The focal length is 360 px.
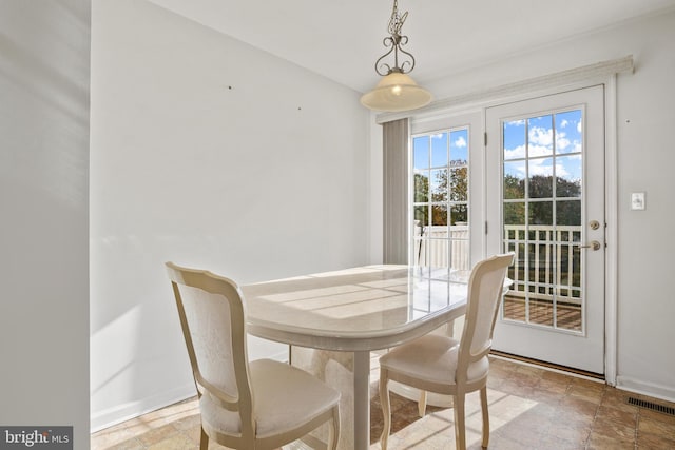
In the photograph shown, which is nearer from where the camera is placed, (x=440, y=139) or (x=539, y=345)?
(x=539, y=345)

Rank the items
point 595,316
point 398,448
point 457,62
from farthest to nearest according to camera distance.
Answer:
1. point 457,62
2. point 595,316
3. point 398,448

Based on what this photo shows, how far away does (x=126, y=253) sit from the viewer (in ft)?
7.11

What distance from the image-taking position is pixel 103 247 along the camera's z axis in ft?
6.80

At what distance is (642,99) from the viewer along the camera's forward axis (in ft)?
7.93

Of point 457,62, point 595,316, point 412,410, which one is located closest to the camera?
point 412,410

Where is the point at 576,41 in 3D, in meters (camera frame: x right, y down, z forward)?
(1.80, -1.38, 2.67)

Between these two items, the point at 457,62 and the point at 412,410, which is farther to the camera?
the point at 457,62

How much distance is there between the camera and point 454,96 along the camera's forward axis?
10.6ft

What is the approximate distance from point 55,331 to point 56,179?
0.81 ft

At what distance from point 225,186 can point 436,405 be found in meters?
2.09

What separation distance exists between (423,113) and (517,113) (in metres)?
0.83

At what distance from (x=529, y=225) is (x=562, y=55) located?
133 cm

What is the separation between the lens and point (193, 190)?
247cm

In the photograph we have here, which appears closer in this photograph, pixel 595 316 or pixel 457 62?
pixel 595 316

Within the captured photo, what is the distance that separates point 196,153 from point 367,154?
6.58ft

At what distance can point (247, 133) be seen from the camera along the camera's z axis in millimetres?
2799

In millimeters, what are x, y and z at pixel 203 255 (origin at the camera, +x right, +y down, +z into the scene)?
(-958, 218, 2531)

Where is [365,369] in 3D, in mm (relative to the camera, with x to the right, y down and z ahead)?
(107, 552, 1357)

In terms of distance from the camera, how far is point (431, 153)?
11.5ft

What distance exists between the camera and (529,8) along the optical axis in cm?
233

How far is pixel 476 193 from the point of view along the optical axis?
319 cm

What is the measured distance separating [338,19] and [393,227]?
2002 millimetres
